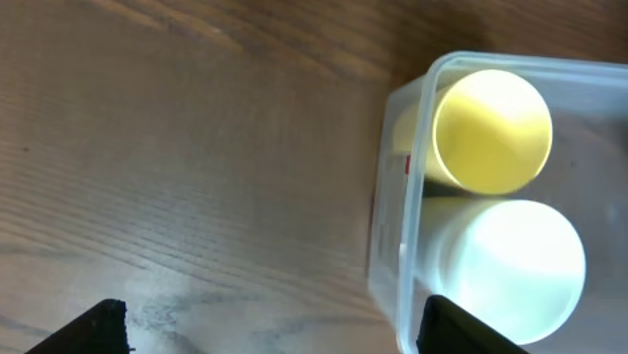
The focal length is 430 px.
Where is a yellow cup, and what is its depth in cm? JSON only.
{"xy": [491, 124], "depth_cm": 29.5}
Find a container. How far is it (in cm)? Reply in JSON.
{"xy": [612, 179], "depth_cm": 36.5}
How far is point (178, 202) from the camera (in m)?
0.33
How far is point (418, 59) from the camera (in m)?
0.34
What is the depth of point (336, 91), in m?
0.34
